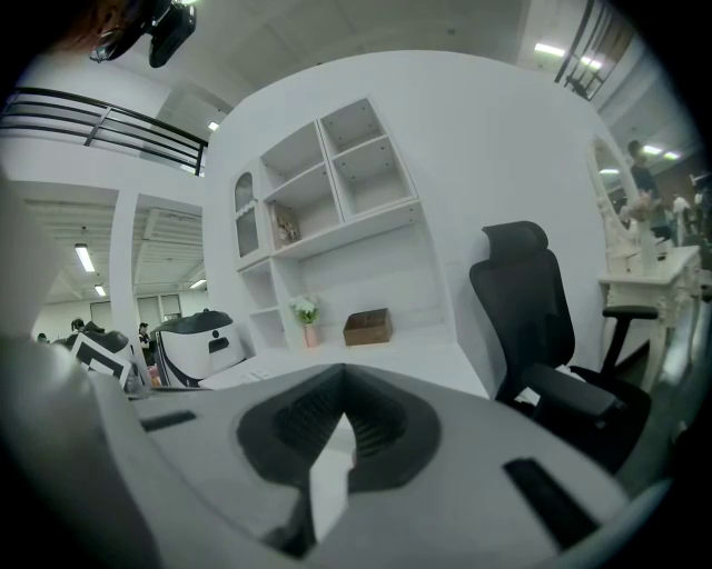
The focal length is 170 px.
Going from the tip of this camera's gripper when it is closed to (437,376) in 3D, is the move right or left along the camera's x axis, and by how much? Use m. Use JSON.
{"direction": "right", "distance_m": 0.223}

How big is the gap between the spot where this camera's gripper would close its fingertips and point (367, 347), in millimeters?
603

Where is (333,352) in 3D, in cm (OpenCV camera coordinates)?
(-7.7, 30.2, 70.5)

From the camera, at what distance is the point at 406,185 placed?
1.860 feet

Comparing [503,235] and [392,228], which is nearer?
[503,235]

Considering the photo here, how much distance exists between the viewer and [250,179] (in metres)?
0.78

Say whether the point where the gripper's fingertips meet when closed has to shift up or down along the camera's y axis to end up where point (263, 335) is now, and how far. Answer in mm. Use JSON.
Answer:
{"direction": "down", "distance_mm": 246}

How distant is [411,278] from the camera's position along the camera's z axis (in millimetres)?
770

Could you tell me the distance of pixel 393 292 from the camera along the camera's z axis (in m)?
0.80

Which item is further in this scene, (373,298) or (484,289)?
(373,298)

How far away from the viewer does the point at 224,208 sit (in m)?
1.24

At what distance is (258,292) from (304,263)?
0.33 meters

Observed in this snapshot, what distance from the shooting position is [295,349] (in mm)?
769

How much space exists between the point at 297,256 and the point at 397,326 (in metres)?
0.64

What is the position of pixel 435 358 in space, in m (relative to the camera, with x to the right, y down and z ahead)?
(0.253, 0.222, 0.447)

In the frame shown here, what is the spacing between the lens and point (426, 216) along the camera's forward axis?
0.51m

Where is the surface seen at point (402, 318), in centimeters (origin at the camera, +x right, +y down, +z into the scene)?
(25.2, 16.7, 79.4)

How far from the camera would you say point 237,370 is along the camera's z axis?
0.63 metres

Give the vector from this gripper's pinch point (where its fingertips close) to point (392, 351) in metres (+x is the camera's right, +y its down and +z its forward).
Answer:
(0.156, 0.191, 0.465)

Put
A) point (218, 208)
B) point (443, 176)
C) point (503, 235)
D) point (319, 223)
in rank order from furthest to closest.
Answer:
point (218, 208), point (319, 223), point (443, 176), point (503, 235)

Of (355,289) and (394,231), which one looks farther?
(355,289)

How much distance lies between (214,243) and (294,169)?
3.513 ft

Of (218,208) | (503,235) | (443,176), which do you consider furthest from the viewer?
(218,208)

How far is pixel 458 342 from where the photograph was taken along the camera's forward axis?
27.72 inches

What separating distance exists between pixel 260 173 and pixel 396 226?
78.9cm

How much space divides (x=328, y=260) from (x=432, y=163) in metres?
0.74

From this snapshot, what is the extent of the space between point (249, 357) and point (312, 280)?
89.9cm
